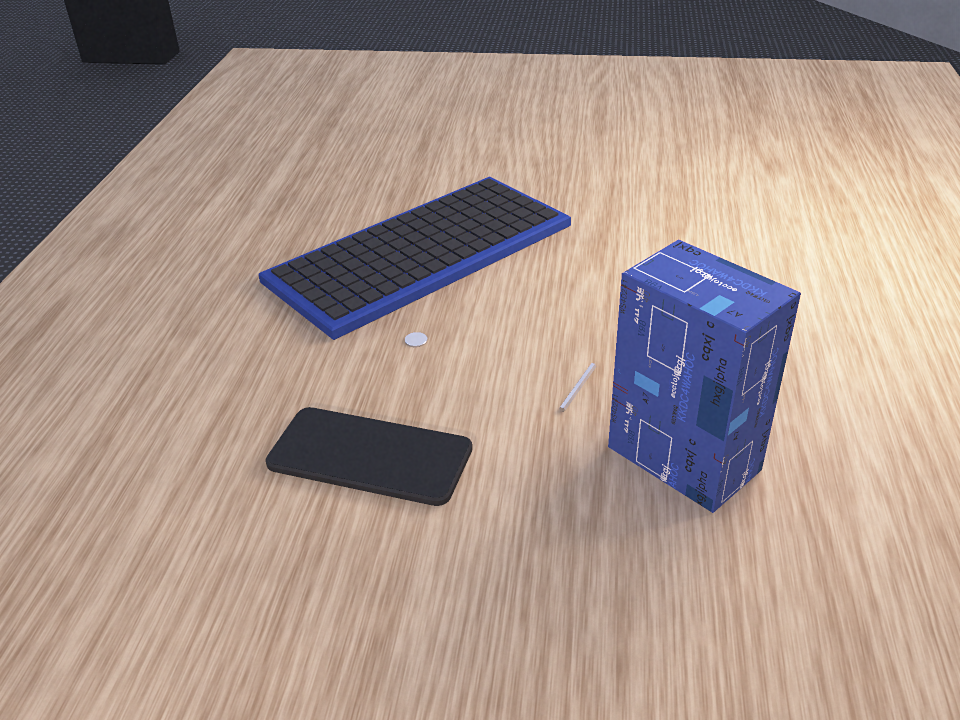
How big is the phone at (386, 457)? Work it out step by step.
Physical span ~ 14.8 cm
Opposite edges: (281, 435), (461, 473)
Span in the image = sqrt((461 - 281)**2 + (473 - 435)**2) = 184 px
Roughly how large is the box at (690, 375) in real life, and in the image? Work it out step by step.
Physical span ~ 17.0 cm
Opposite edges: (667, 484), (717, 256)
Span in the image = sqrt((717 - 667)**2 + (484 - 256)**2) = 233 px
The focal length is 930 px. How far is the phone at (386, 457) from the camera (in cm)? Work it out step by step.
Depth = focal length * physical span / span in the image = 930 * 14.8 / 184 = 74.8 cm
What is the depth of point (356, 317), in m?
0.838
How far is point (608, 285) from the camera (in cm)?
89.3
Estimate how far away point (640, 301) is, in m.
0.615
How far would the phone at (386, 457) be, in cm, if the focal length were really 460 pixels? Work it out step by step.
Depth = focal length * physical span / span in the image = 460 * 14.8 / 184 = 37.0 cm
